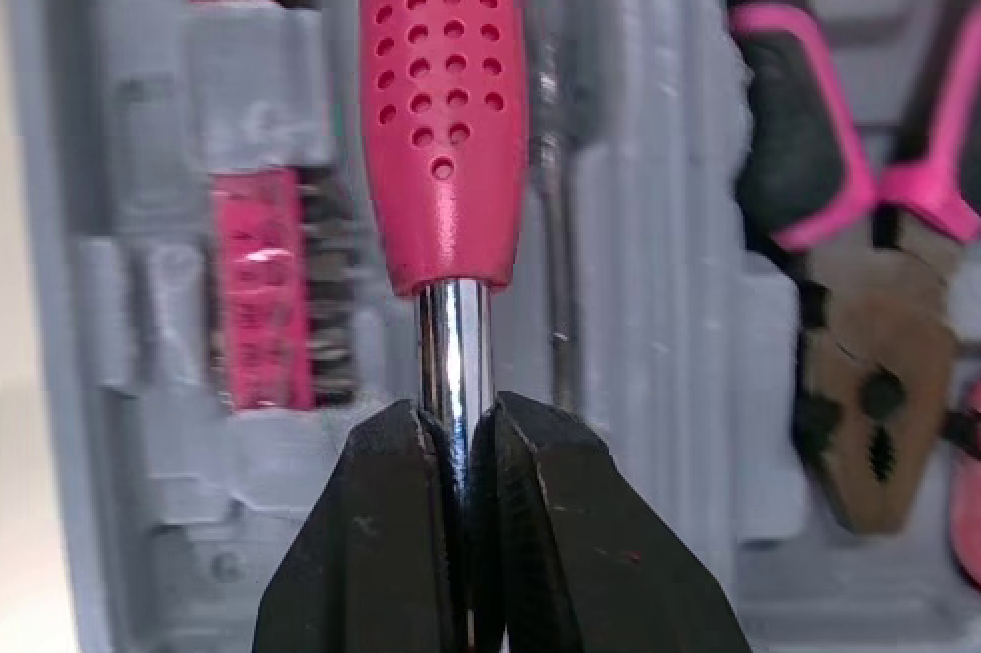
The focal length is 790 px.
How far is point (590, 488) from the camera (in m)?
0.072
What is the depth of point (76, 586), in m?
0.163
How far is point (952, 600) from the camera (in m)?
0.153
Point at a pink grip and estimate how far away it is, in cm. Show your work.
Position in the image: (440, 30)
Edge pixels: (363, 88), (525, 83)
Apparent span = sqrt((525 - 363)**2 + (88 - 83)**2) = 162 px
True span ~ 2.1 cm
Distance = focal length * true span / apparent span = 790 * 2.1 / 162 = 10.2 cm
